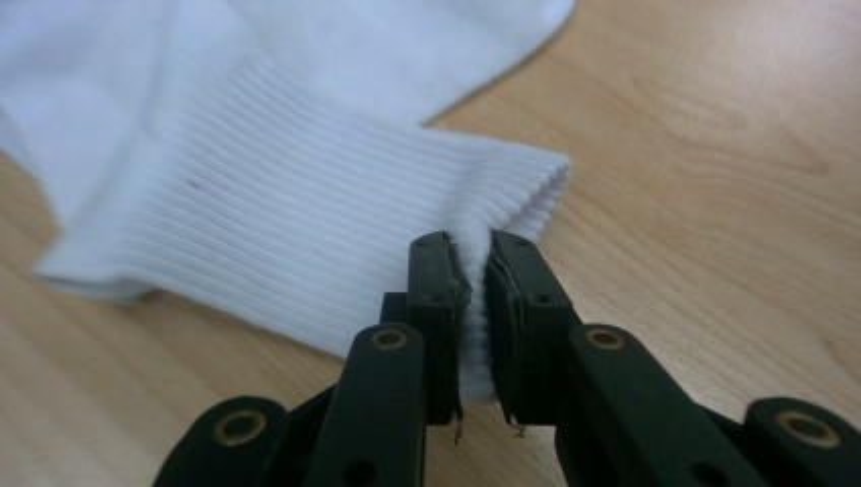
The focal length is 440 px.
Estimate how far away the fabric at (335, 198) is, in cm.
13.0
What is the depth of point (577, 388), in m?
0.066
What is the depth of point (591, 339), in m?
0.070
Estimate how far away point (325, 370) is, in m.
0.100
